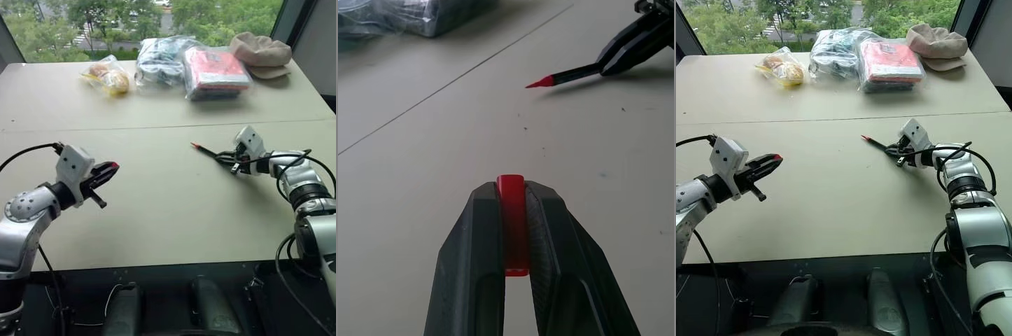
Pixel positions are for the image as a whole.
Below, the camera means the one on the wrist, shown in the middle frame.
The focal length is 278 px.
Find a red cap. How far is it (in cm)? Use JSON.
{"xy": [512, 210], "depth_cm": 8.7}
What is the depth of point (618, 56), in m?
0.262
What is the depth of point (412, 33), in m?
0.400
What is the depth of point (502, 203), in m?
0.088
